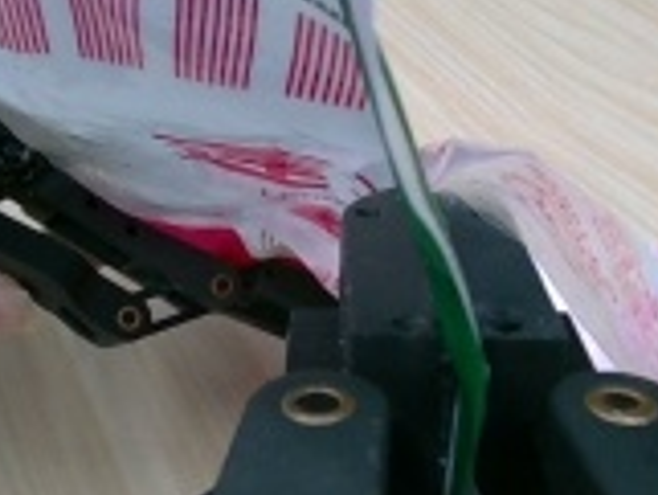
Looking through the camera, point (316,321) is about 9.4cm away.
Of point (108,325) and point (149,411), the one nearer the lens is point (108,325).
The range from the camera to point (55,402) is 27.2cm.
